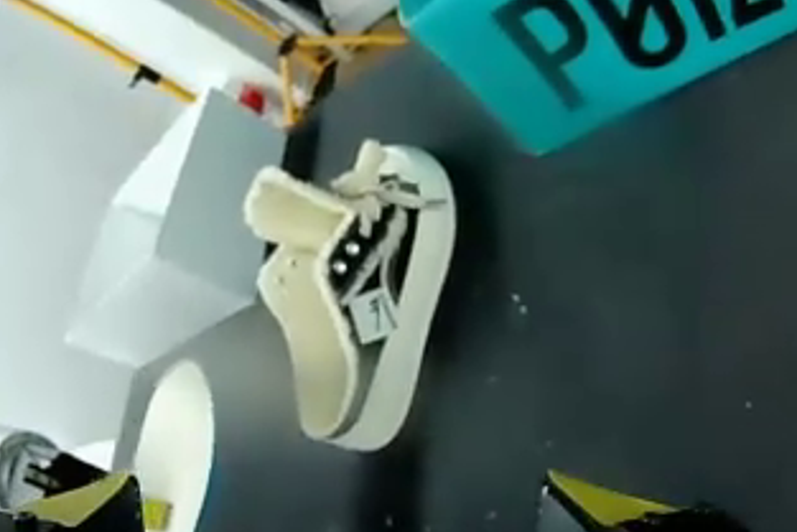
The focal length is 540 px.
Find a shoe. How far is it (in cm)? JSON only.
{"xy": [352, 278], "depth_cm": 37.8}
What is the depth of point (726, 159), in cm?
26.2
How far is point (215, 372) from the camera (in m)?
0.66
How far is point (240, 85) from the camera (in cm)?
246.8
